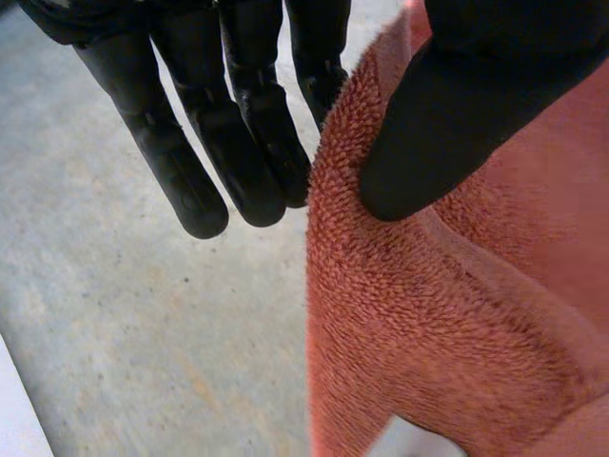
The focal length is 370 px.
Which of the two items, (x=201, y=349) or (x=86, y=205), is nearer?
(x=201, y=349)

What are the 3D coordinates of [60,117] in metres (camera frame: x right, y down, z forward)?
(-0.549, -0.256, 0.830)

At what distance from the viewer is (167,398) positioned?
0.54m

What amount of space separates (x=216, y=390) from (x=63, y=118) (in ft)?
2.29

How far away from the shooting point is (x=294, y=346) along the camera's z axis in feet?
1.80

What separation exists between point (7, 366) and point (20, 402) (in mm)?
67

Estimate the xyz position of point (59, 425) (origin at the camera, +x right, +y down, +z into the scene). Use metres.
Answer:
(-0.368, 0.290, 0.554)

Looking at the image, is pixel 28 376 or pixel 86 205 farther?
pixel 86 205

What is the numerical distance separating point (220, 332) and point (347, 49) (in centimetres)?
61.4

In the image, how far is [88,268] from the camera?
0.66 metres

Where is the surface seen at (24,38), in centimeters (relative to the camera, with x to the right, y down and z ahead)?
(-73.9, -50.8, 97.5)

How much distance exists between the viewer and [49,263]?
0.68m

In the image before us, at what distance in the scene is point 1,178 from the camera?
30.76 inches

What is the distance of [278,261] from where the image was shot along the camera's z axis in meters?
0.61

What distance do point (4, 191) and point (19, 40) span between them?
487mm

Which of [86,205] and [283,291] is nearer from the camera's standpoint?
[283,291]

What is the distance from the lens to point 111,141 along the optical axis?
30.48 inches

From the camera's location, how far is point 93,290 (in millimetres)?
636

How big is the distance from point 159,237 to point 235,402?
31.0cm

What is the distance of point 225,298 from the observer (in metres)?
0.59

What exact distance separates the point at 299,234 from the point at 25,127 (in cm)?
70.3
